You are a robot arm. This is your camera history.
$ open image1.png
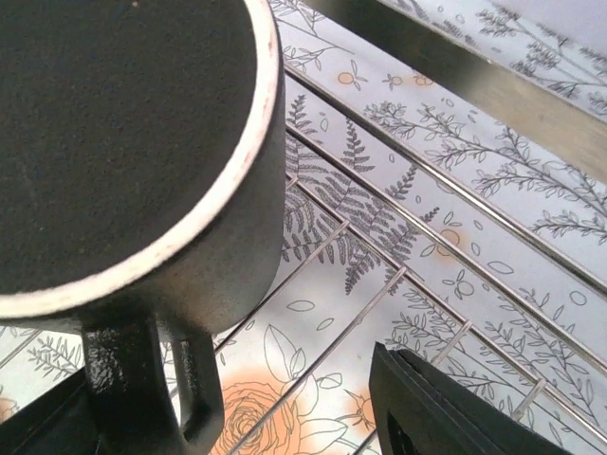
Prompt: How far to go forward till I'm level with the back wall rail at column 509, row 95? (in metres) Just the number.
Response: 0.024

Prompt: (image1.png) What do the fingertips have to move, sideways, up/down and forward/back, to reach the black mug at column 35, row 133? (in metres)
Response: left 0.038; up 0.057; back 0.004

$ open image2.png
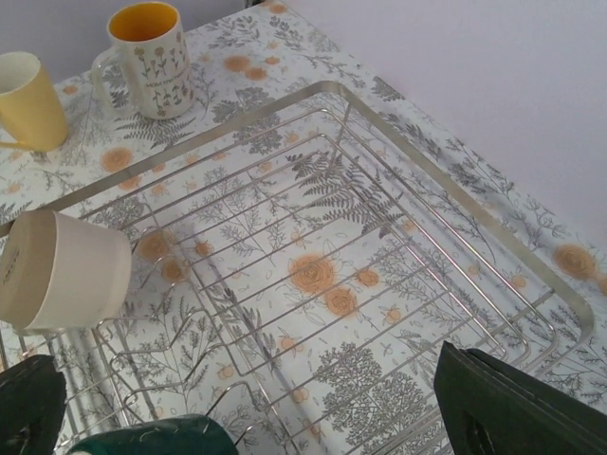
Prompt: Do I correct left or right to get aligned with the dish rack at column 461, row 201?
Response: right

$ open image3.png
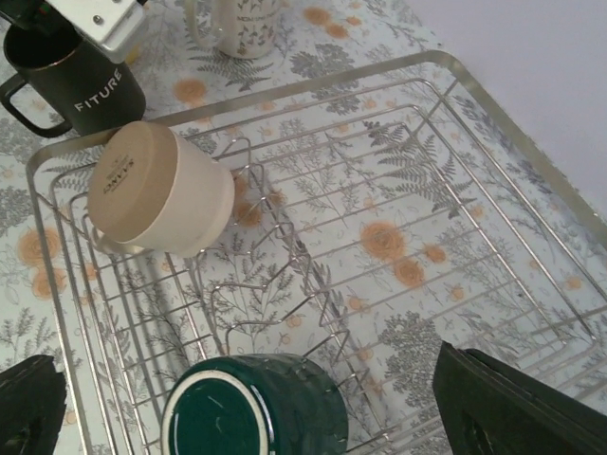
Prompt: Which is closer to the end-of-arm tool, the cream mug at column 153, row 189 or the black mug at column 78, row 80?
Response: cream mug

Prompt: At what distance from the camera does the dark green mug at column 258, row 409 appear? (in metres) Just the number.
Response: 0.203

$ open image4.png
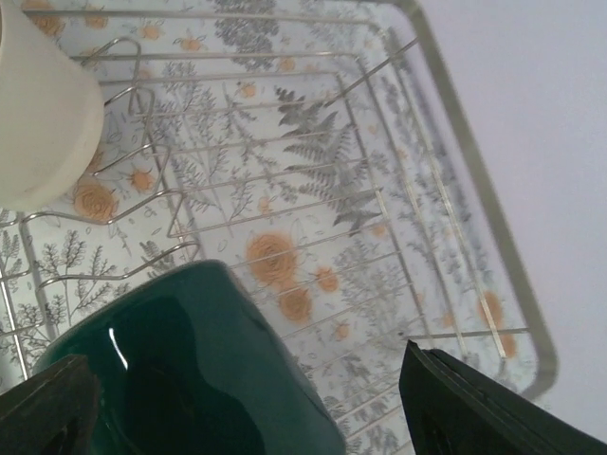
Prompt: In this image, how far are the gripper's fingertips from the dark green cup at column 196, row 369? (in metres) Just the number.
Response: 0.038

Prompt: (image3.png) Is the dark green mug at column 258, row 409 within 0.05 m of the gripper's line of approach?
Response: no

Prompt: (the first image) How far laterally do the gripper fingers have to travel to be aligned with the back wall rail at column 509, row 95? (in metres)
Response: right 0.055

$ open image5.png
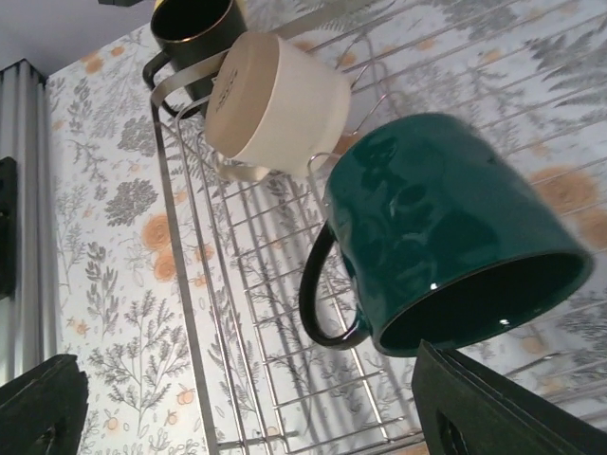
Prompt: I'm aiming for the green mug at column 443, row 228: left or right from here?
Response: right

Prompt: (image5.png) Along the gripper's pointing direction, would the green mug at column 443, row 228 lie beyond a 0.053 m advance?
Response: yes

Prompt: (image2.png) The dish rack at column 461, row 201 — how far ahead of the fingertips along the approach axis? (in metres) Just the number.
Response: 0.242

